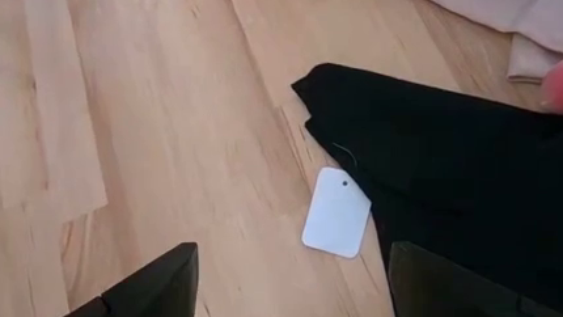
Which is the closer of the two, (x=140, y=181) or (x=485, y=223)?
(x=485, y=223)

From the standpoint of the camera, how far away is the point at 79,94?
1.155 ft

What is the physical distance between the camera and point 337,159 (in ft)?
0.901

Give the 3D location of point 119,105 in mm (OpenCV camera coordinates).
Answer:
(-129, -42, 337)

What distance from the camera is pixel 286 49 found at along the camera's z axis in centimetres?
31.6

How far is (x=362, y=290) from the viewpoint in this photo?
24.6cm

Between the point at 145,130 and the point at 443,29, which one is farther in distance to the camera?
the point at 145,130

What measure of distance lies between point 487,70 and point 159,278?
0.257 metres

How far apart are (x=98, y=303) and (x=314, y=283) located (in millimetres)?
198

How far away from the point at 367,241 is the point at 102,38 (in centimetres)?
28.0

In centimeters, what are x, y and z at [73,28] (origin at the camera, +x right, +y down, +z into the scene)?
(-18.7, -11.7, 38.1)

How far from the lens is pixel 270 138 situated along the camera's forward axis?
11.59 inches

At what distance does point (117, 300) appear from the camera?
6.9cm

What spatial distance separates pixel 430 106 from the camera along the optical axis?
0.270 meters

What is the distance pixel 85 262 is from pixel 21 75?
19.6 cm

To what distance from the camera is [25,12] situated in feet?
1.331

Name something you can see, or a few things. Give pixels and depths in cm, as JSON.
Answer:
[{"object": "table", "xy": [108, 118], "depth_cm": 33.5}]

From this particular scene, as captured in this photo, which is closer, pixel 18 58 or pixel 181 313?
pixel 181 313
